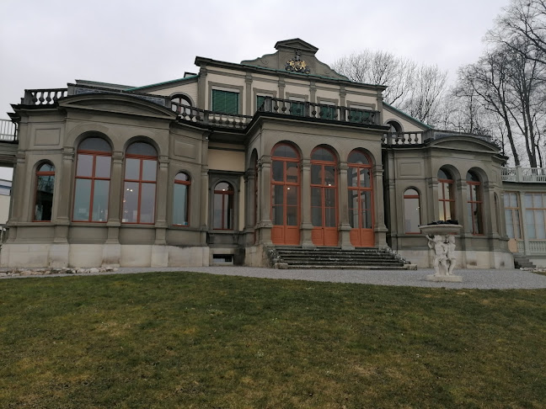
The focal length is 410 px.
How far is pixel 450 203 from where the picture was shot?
2228 centimetres

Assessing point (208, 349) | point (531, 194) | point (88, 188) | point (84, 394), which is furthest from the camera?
point (531, 194)

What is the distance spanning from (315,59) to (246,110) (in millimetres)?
5813

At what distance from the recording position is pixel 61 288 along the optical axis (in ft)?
32.3

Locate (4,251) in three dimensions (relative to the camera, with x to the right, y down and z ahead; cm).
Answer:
(-1042, 182, 1605)

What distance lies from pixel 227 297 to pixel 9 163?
1684cm

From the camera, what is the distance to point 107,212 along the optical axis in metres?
17.2

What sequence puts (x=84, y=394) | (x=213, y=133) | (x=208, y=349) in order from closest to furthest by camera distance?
(x=84, y=394) → (x=208, y=349) → (x=213, y=133)

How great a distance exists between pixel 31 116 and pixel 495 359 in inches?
722

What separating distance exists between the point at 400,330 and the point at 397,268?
1026 centimetres

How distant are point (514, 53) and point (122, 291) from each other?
29121mm

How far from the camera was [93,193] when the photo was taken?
17.2 metres

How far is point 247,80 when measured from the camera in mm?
22703

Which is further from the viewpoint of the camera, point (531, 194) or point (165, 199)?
point (531, 194)

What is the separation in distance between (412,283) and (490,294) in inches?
90.5

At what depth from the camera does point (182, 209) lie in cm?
1914

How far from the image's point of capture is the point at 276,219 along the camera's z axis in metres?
18.3

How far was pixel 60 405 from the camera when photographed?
429cm

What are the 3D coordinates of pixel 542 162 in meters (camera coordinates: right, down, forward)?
(20.99, -3.25, 32.22)

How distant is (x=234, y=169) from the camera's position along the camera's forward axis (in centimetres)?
2128

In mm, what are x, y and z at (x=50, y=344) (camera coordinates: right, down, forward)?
(-3251, 2047, 6027)

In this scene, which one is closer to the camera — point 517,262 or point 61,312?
point 61,312

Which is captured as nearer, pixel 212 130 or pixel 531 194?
pixel 212 130
